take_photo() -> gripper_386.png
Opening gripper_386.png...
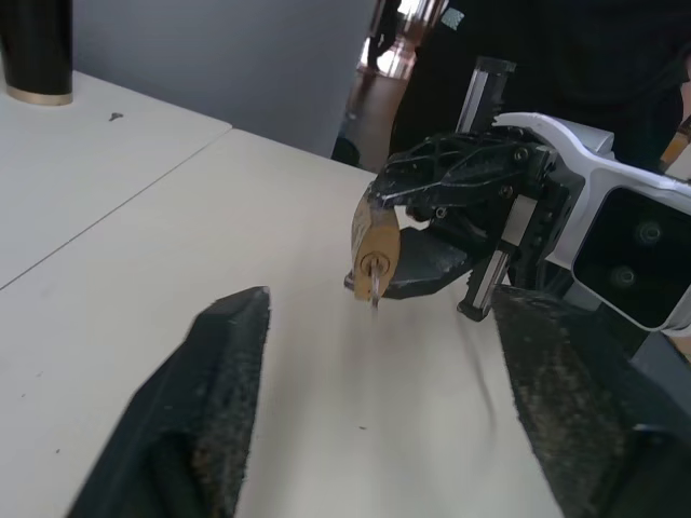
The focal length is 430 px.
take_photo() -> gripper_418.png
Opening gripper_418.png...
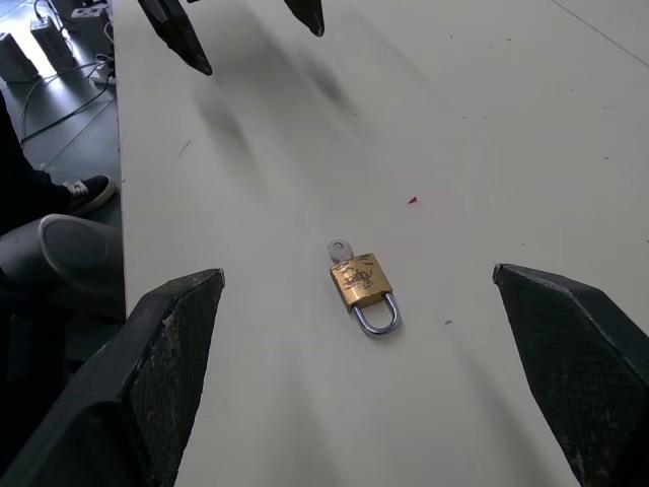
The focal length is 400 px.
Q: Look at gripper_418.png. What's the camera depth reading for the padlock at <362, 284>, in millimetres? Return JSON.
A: {"value_mm": 195}
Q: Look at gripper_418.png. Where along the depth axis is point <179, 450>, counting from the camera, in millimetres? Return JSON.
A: {"value_mm": 73}
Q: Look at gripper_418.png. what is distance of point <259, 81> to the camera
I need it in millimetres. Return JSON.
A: {"value_mm": 312}
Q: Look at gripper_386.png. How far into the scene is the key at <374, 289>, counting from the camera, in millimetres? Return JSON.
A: {"value_mm": 118}
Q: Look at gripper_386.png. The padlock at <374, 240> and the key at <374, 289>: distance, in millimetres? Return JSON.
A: {"value_mm": 15}
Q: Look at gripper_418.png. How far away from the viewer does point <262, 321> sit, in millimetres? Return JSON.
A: {"value_mm": 197}
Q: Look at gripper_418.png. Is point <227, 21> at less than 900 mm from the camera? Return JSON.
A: {"value": true}
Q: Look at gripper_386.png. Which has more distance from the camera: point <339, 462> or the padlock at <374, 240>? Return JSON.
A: {"value": "point <339, 462>"}
